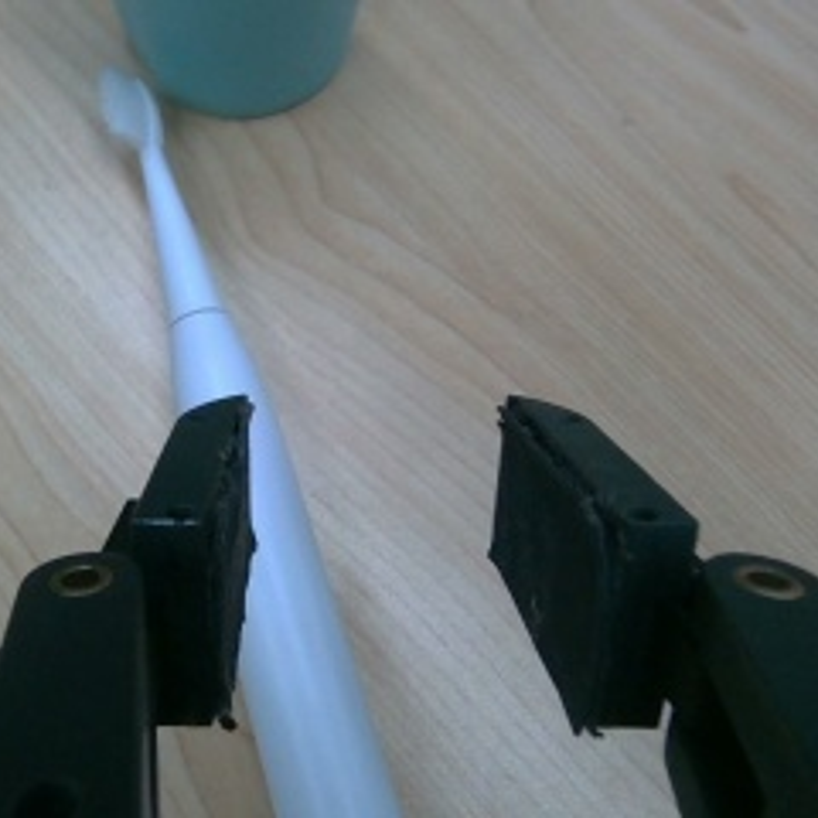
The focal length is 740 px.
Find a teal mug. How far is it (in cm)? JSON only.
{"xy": [240, 59], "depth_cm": 20.7}
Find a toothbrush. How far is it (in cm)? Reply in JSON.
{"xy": [325, 771], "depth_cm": 15.3}
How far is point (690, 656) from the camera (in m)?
0.07
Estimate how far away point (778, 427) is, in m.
0.20
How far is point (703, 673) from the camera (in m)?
0.07
